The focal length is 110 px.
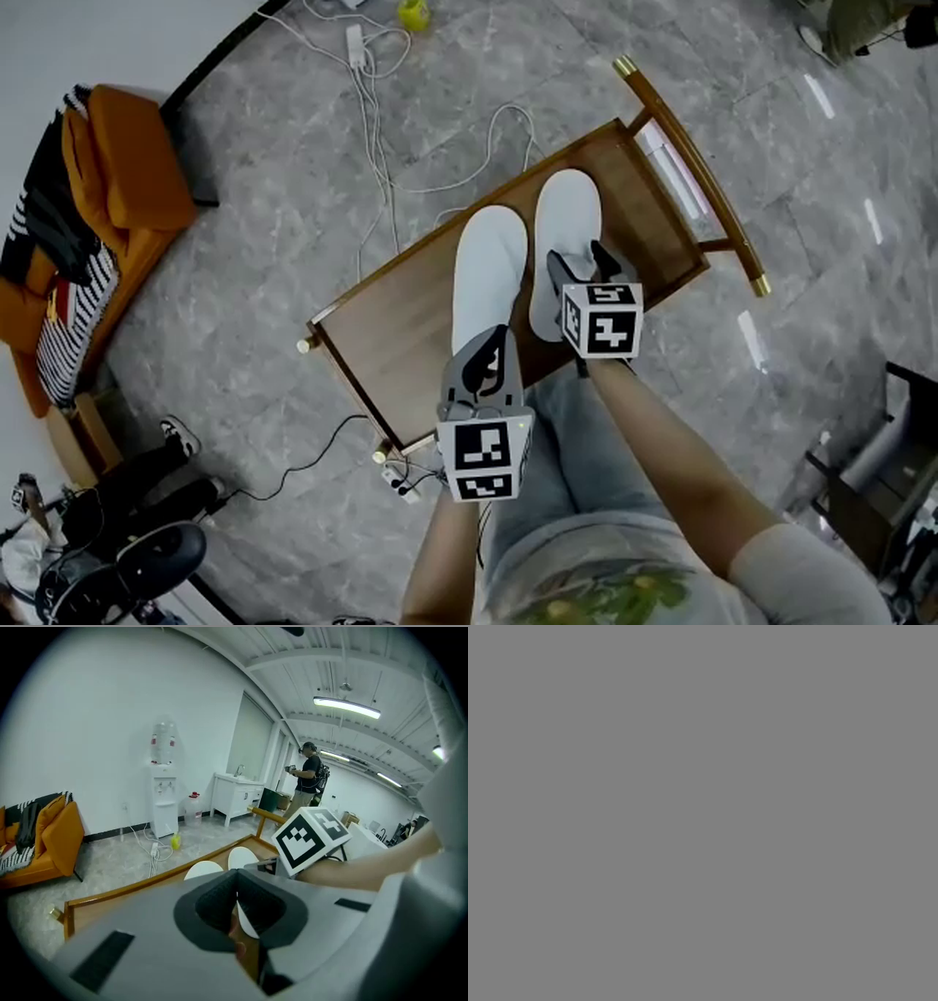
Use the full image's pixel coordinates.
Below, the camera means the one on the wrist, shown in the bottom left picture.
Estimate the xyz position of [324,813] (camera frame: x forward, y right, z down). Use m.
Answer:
(0.132, 0.131, -0.003)

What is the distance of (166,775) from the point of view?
3.264 ft

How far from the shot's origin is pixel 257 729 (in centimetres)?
213.2

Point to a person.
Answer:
(309, 776)

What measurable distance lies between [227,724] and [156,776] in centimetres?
140.0

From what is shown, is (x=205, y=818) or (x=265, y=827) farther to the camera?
(x=265, y=827)

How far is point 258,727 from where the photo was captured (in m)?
2.11

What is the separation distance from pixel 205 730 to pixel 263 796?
1.86 metres

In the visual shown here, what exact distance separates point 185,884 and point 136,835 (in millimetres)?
1571

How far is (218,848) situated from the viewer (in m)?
1.31

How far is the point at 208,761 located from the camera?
1.56 meters

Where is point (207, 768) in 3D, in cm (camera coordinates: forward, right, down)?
(160.3, -40.0, -71.9)

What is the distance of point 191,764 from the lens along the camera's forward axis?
1388 millimetres

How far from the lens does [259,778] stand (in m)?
3.00

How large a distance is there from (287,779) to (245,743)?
9.976 feet

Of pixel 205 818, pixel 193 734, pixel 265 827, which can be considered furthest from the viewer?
pixel 265 827

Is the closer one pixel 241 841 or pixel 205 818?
pixel 241 841

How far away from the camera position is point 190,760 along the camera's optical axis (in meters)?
1.35
